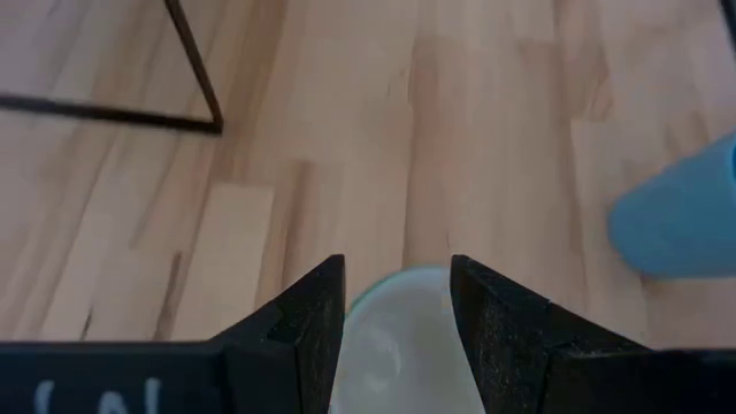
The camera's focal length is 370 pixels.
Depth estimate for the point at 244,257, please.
Approximately 23.9 cm.
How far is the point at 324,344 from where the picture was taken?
The depth is 7.6 cm.
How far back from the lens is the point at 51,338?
About 20.7 cm.
